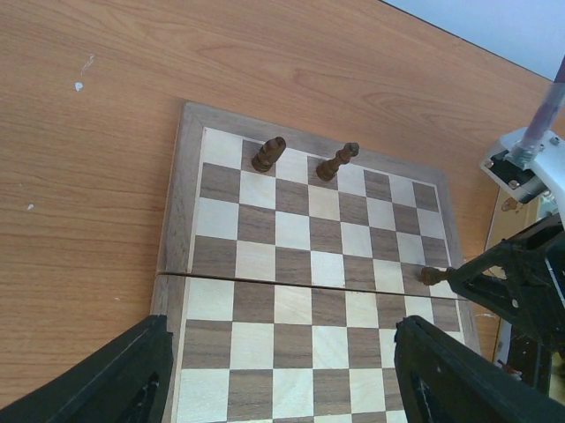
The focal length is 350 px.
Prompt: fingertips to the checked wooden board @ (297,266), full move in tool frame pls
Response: right by 0.4 inches, down by 3.1 inches, forward by 6.1 inches

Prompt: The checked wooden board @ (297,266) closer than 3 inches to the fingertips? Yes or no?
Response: no

